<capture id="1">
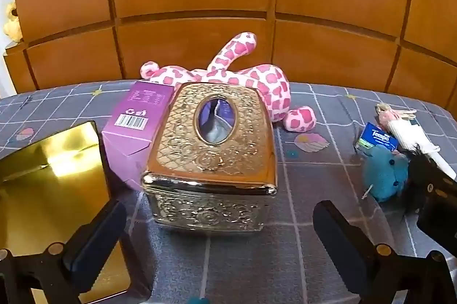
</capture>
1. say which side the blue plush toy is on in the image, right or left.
right
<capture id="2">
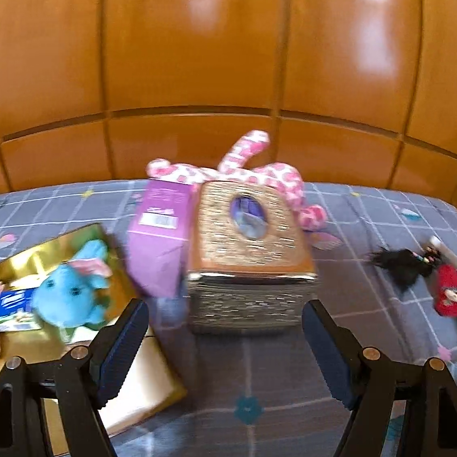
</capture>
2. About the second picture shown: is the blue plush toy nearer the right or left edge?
left
